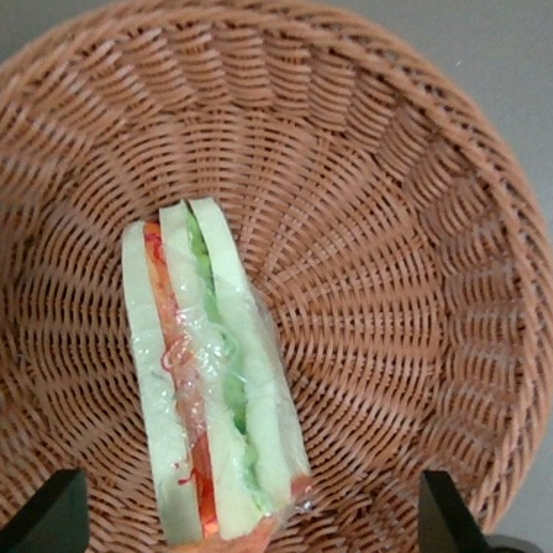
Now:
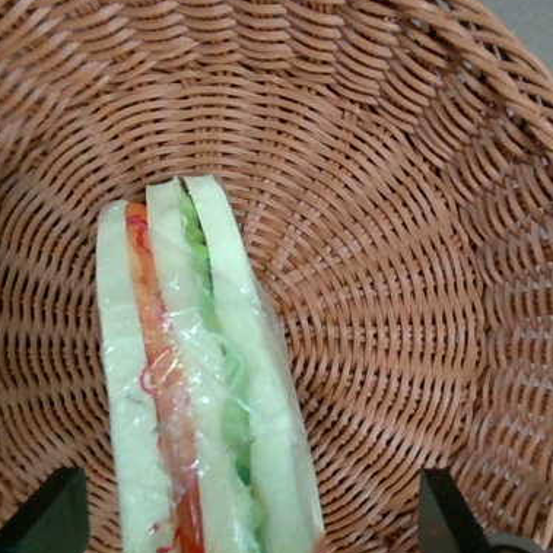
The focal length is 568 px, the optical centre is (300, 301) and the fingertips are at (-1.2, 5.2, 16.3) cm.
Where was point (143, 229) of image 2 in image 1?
[158, 244]
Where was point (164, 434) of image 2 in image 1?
[180, 399]
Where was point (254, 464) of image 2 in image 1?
[248, 419]
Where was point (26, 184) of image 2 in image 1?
[62, 210]
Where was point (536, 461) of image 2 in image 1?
[486, 420]
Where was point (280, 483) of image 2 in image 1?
[267, 432]
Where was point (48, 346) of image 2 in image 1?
[86, 342]
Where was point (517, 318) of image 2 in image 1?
[469, 303]
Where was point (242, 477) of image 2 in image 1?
[239, 429]
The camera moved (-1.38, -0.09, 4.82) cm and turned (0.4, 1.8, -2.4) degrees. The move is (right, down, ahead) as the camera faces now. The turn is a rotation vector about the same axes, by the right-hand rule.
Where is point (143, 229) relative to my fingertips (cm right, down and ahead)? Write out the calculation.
Same point in image 1: (158, 244)
Lens distortion: small
Without the rotation = (158, 244) rotated by (-0.4, -1.8, 2.4) degrees = (141, 241)
Disparity in y = 241 − 229 = 12 px
Pixels from centre = 241 − 301 = -60 px
Depth = (focal length × move down − pixels from centre × move ahead) ÷ disparity = (568 × (-0.09) − (-60) × 4.82) ÷ 12 = (-51.12 − (-289.2)) ÷ 12 = 238.08 ÷ 12 = 19.8 cm
Right of the camera = (x − centre x) × depth ÷ focal length = (143 − 300) × 19.8 ÷ 568 = -5.5 cm
Down from the camera = (y − centre y) × depth ÷ focal length = (229 − 301) × 19.8 ÷ 568 = -2.5 cm
Offset = (right, down, depth) − fingertips = (-5.5, -2.5, 19.8) − (-1.2, 5.2, 16.3) = (-4.3, -7.7, 3.5) cm
Is that point where the fingertips would close? no
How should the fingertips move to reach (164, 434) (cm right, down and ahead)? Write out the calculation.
Same point in image 1: (180, 399)
Lens distortion: small
Without the rotation = (180, 399) rotated by (-0.4, -1.8, 2.4) degrees = (157, 398)
Disparity in y = 398 − 434 = -36 px
Pixels from centre = 398 − 301 = 97 px
Depth = (focal length × move down − pixels from centre × move ahead) ÷ disparity = (568 × (-0.09) − 97 × 4.82) ÷ (-36) = (-51.12 − 467.54) ÷ (-36) = -518.66 ÷ (-36) = 14.4 cm
Right of the camera = (x − centre x) × depth ÷ focal length = (164 − 300) × 14.4 ÷ 568 = -3.4 cm
Down from the camera = (y − centre y) × depth ÷ focal length = (434 − 301) × 14.4 ÷ 568 = 3.4 cm
Offset = (right, down, depth) − fingertips = (-3.4, 3.4, 14.4) − (-1.2, 5.2, 16.3) = (-2.2, -1.8, -1.9) cm
Is that point where the fingertips would close? no
